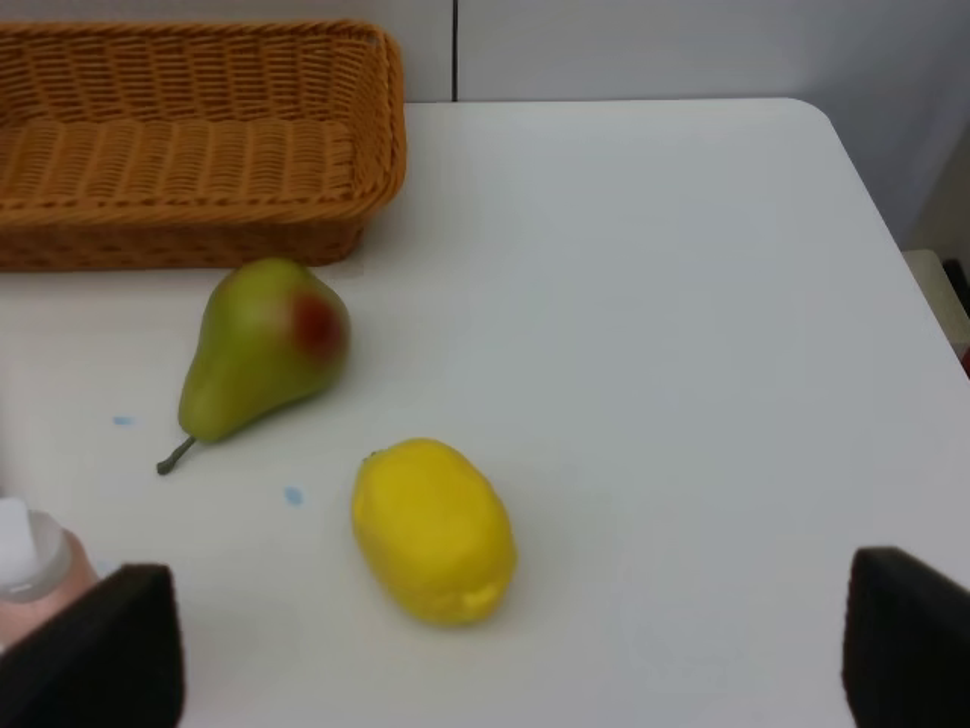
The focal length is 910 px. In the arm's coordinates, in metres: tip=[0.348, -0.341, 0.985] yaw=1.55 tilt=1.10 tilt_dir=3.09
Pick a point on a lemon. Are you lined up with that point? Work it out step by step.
Lemon: pixel (434, 530)
Spot straight below the gripper: below the image
Error right in the image: about -0.013 m
Error up in the image: about 0.133 m
Image right, in the arm's axes = (cos(yaw), sin(yaw)) = (cos(1.55), sin(1.55)) = (0.021, 1.000)
Image up, in the arm's axes = (-sin(yaw), cos(yaw)) = (-1.000, 0.021)
Move = error right * image right + error up * image up = -0.013 * (0.021, 1.000) + 0.133 * (-1.000, 0.021) = (-0.133, -0.010) m
Goal = tip + move = (0.348, -0.341) + (-0.133, -0.010) = (0.215, -0.351) m
Distance to move = sqrt((-0.133)^2 + (-0.010)^2) = 0.133 m
Lined up (within 0.02 m)? 0.133 >= 0.02, so no
